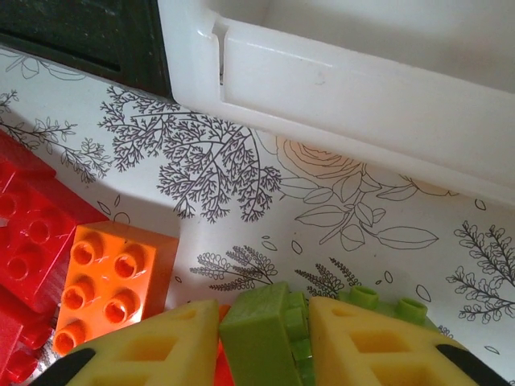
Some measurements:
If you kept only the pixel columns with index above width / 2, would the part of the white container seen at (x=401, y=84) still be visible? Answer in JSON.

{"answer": "yes"}

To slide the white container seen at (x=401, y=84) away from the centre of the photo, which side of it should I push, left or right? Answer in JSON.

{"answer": "left"}

